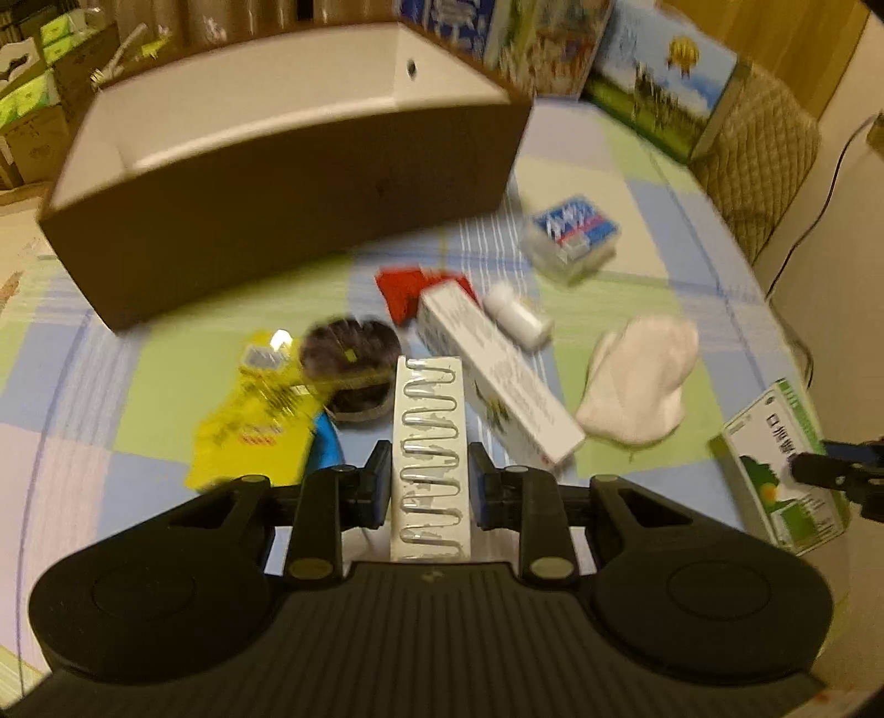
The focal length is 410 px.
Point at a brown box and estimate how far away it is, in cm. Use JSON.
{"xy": [207, 175], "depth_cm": 19.3}
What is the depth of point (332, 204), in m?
0.263
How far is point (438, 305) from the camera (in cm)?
24.5
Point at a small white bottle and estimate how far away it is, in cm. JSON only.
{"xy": [529, 327], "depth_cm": 26.6}
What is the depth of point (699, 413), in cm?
27.2
